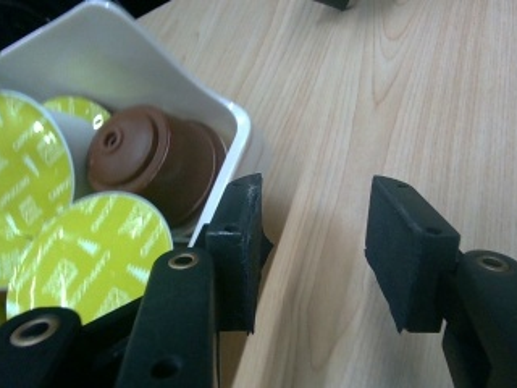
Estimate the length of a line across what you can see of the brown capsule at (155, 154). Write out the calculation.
True size ≈ 3.2 cm
Edge pixels: (138, 193), (173, 116)
Size in the image = √((173 - 138)² + (193 - 116)²) = 85 px
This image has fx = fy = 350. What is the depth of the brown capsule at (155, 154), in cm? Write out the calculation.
Distance = focal length × true size / size in the image = 350 × 3.2 / 85 = 13.2 cm
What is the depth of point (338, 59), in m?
0.218
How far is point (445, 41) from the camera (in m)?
0.178
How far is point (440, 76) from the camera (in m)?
0.169
